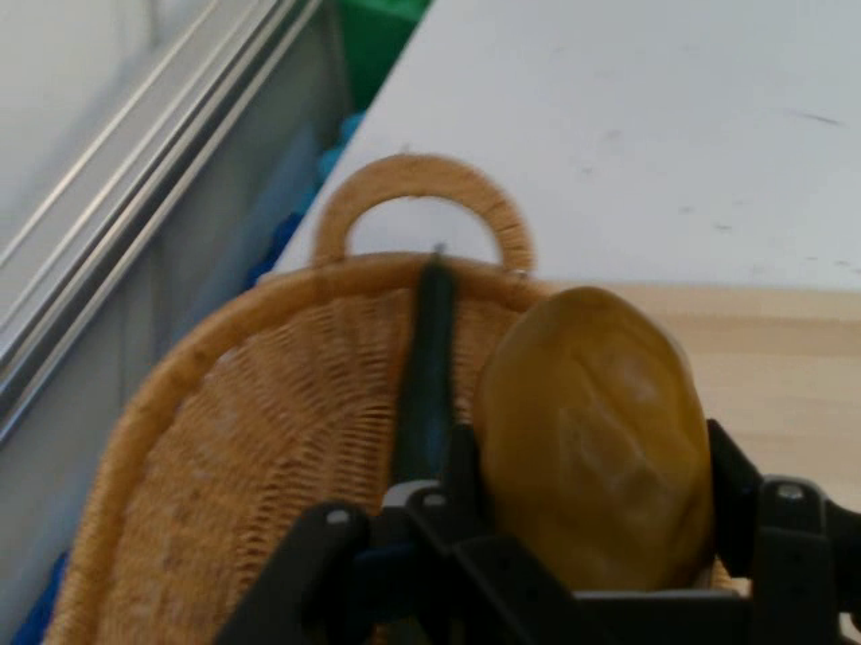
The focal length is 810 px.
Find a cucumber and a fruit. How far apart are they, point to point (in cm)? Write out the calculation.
Cucumber: at (428, 376), depth: about 36.5 cm
Fruit: at (599, 438), depth: about 14.5 cm
Offset in the image plane: about 3.1 cm
Depth offset = 36.5 - 14.5 = 22.0 cm
Total distance = sqrt(offset in the image plane^2 + depth offset^2) = sqrt(3.1^2 + 22.0^2) = 22.2 cm
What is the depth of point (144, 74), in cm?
65.9
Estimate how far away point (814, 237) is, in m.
0.52
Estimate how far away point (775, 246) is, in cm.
51.5
